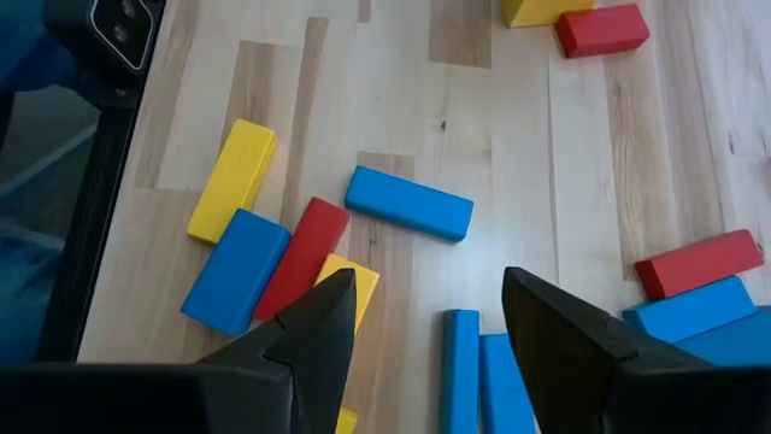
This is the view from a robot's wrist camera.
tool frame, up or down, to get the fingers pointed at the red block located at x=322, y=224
Down
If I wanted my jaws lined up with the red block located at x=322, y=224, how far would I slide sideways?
Left 5 cm
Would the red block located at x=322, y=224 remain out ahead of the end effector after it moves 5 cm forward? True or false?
True
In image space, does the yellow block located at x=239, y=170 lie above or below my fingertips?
Above
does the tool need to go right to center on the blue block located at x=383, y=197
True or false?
False
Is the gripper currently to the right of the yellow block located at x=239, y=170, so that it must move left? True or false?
True
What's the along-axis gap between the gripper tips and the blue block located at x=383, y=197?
13 cm
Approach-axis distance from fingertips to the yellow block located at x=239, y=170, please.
13 cm
